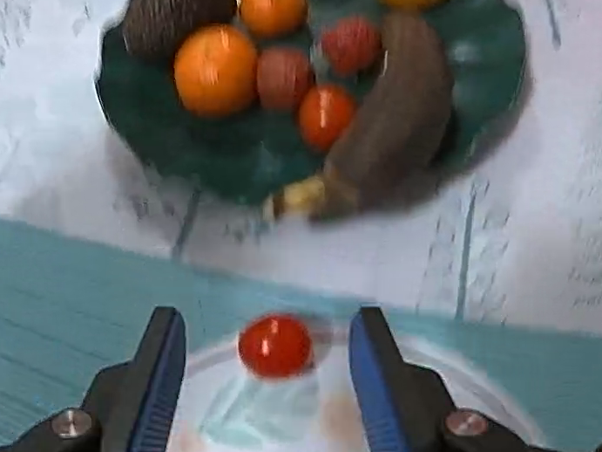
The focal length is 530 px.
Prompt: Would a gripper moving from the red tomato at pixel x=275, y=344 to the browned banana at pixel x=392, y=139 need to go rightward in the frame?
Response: yes

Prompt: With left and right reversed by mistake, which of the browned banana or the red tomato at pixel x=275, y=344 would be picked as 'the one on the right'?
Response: the red tomato

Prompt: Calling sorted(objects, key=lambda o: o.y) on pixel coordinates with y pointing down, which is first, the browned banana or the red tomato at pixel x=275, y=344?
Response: the browned banana

